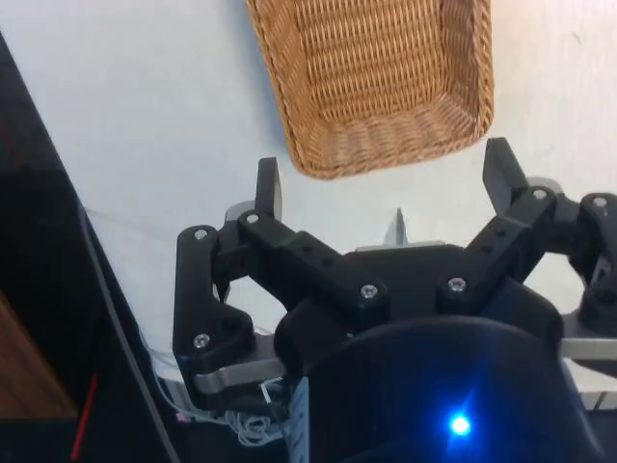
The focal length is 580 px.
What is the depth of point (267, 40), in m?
0.485
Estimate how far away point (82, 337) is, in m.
1.300
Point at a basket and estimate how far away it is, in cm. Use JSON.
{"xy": [382, 82], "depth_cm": 57.2}
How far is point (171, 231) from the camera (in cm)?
73.9
